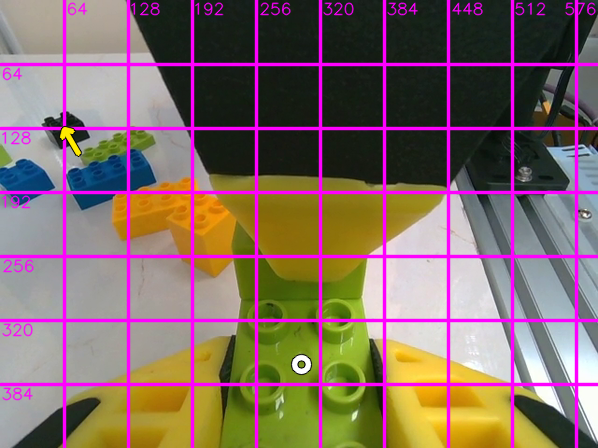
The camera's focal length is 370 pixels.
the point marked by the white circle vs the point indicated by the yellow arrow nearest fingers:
The point marked by the white circle.
